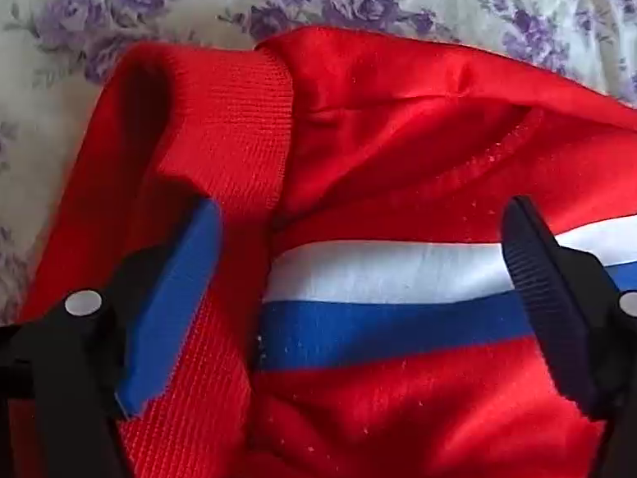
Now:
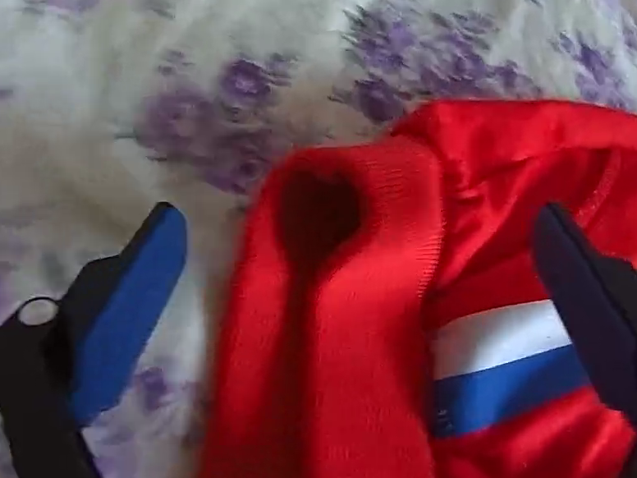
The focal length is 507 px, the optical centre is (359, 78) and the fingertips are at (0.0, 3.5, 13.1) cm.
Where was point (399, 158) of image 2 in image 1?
[240, 66]
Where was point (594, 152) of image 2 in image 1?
[509, 106]
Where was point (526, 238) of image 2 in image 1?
[401, 178]
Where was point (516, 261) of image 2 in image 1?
[383, 199]
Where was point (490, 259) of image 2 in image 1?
[354, 193]
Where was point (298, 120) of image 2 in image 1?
[183, 32]
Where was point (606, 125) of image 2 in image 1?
[527, 82]
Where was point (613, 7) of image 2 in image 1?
out of view
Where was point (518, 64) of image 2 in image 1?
[436, 13]
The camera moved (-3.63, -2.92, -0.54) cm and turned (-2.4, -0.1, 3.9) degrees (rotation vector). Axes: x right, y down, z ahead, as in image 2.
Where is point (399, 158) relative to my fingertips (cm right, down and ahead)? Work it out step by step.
Same point in image 1: (240, 66)
Lens distortion: small
With the camera's turn undone = (240, 66) rotated by (2.4, 0.1, -3.9) degrees = (239, 53)
Shift in x = 239 - 399 = -160 px
Pixels from centre = 239 - 359 = -120 px
Depth = (focal length · move right - pixels from centre · move ahead) / shift = (507 · (-3.63) - (-120) · (-0.54)) / (-160) = (-1840.41 - 64.8) / (-160) = -1905.21 / (-160) = 11.9 cm
Right of the camera = (x - centre x) · depth / focal length = (399 - 359) · 11.9 / 507 = 0.9 cm
Down from the camera = (y - centre y) · depth / focal length = (158 - 78) · 11.9 / 507 = 1.9 cm
Offset = (right, down, depth) - fingertips = (0.9, 1.9, 11.9) - (0.0, 3.5, 13.1) = (0.9, -1.6, -1.2) cm
Is that point where the fingertips would close? no
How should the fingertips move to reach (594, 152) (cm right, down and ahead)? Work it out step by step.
Same point in image 1: (509, 106)
Lens distortion: too large to triangulate
Depth by eye ≈ 17.5 cm
Right of the camera ≈ 8.9 cm
Down from the camera ≈ 2.8 cm
Offset = (right, down, depth) - fingertips = (8.9, 2.8, 17.5) - (0.0, 3.5, 13.1) = (8.9, -0.7, 4.4) cm
Is that point where the fingertips would close? no
